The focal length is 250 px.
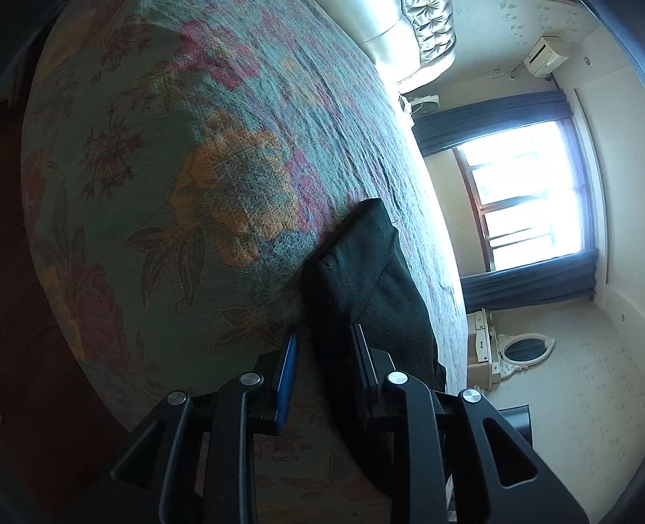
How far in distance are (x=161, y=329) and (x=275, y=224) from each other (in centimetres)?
8.3

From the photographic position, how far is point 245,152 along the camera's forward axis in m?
0.120

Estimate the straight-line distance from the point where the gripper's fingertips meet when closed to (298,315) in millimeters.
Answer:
18

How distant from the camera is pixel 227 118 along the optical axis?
11.1 centimetres

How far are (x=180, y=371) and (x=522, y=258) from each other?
394.7 cm

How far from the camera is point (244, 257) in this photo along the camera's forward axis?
118 millimetres

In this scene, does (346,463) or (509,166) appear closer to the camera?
(346,463)

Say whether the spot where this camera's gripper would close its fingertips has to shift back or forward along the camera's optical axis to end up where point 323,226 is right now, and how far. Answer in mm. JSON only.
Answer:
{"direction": "forward", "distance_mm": 46}

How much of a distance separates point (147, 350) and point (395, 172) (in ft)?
1.667

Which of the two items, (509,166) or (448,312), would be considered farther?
(509,166)

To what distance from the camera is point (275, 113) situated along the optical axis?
0.478 ft

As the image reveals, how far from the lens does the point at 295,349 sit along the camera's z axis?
0.340ft

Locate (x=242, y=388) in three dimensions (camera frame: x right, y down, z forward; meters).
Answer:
(-0.025, 0.038, 0.070)

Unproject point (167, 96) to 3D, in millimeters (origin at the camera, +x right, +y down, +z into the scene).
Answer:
(-80, -90, 85)

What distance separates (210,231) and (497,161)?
141.91 inches

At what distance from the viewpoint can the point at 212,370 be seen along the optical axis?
0.358 ft

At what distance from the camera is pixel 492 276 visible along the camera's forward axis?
109.98 inches

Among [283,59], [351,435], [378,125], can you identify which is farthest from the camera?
[378,125]

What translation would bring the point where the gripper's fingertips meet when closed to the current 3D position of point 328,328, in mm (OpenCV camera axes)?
(4, -2, 8)

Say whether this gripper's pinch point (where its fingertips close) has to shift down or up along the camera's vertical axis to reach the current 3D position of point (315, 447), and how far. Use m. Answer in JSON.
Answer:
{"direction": "down", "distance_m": 0.085}

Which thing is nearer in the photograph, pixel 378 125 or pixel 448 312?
pixel 378 125

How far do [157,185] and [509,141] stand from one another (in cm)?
367.5

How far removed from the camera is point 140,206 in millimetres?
90

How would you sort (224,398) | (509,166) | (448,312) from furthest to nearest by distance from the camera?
(509,166) → (448,312) → (224,398)

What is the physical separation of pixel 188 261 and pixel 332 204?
125 mm

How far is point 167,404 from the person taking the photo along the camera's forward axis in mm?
60

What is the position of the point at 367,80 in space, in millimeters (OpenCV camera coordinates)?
(132, -557, 560)
